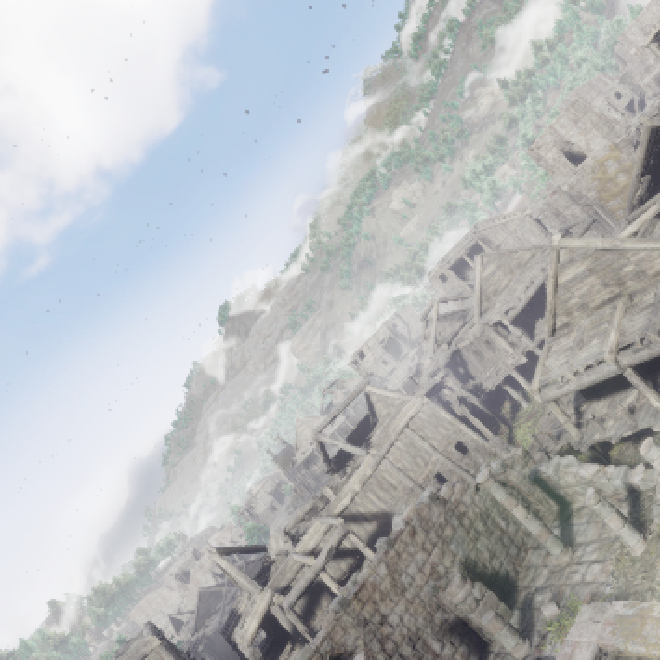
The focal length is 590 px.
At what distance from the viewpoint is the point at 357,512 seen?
3347 centimetres

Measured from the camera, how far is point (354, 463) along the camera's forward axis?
38614mm

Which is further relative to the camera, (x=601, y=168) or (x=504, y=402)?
(x=601, y=168)

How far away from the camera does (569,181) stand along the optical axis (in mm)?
50850

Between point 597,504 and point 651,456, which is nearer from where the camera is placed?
point 651,456

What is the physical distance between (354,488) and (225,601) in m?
52.5

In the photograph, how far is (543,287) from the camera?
41.5 meters

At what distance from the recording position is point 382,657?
1955 centimetres

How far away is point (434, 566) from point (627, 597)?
6.72 meters

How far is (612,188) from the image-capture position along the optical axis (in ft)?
160

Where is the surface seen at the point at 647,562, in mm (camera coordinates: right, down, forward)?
(8875, 6399, 16405)

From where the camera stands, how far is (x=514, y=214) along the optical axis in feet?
207

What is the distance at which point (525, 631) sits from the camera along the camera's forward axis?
1928 cm

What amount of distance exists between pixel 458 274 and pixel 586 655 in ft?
172

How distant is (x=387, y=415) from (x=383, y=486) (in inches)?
309

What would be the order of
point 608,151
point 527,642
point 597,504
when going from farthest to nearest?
point 608,151
point 527,642
point 597,504

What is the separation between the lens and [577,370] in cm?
2160

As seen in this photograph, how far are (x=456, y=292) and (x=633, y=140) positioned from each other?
918 inches

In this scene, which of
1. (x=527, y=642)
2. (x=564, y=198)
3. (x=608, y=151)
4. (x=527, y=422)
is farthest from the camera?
(x=564, y=198)

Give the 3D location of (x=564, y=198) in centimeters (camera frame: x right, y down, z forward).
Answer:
(2200, -1242, 5360)

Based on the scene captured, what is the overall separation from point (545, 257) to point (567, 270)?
65.7 ft

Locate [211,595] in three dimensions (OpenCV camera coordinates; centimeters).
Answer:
(-1510, 3427, 8074)

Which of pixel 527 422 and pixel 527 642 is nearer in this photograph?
pixel 527 642
